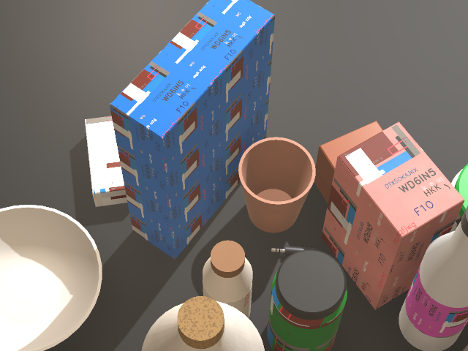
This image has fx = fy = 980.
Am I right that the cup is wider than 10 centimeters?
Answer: no
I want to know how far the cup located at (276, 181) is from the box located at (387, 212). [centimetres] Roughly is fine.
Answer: 20 centimeters
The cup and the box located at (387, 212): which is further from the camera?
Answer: the cup
